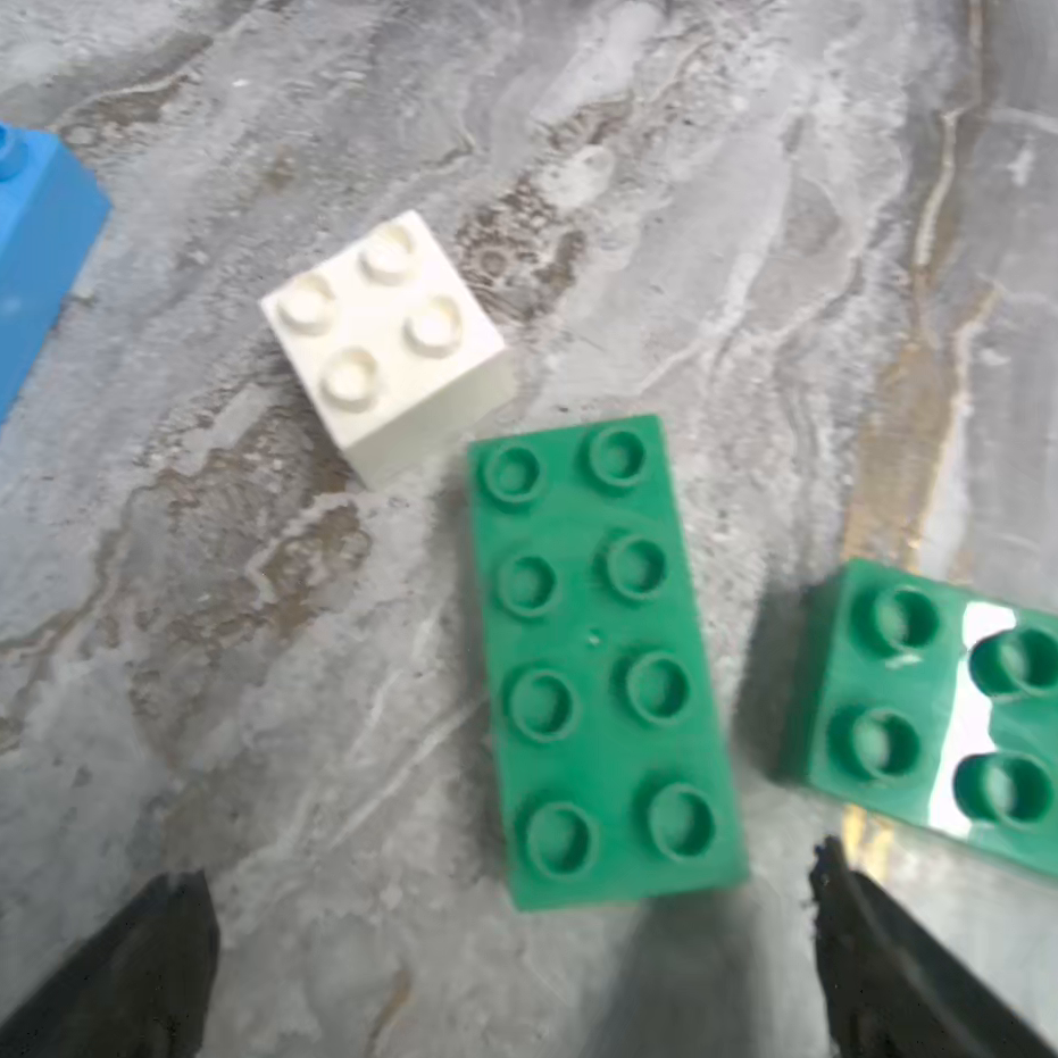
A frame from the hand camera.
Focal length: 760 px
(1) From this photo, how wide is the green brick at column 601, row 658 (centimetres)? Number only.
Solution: 3.1
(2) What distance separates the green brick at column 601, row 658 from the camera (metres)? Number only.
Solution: 0.107
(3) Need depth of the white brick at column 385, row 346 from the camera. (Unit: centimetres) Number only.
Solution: 12.6
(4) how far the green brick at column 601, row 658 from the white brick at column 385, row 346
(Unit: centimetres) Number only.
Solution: 5.8
